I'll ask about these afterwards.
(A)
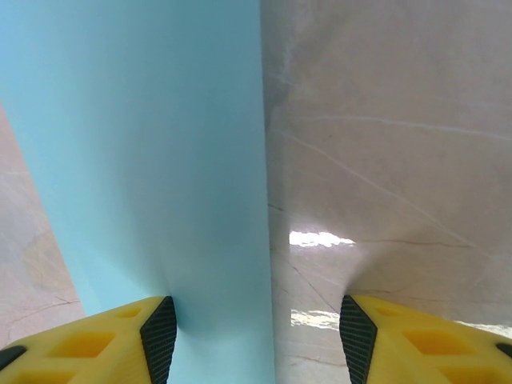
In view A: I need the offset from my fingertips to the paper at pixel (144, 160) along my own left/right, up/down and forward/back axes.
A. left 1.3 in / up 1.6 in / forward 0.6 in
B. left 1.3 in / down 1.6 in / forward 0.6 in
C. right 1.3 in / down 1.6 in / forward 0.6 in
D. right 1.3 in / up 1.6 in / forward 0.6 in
A. left 1.3 in / up 1.6 in / forward 0.6 in
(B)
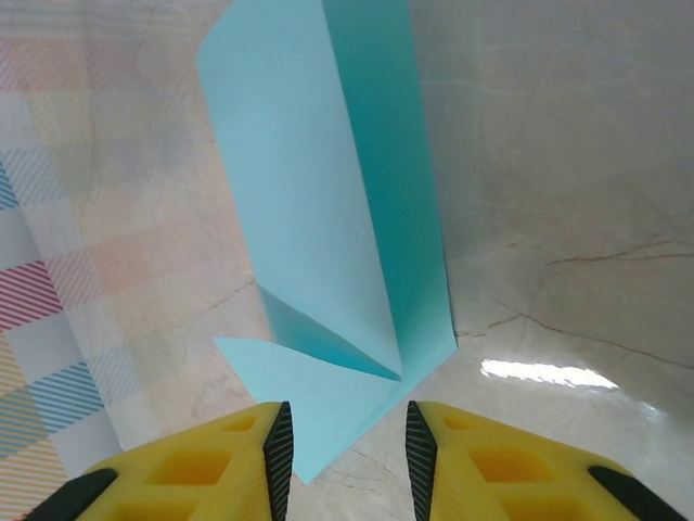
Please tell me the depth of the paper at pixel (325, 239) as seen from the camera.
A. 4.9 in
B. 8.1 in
A. 4.9 in
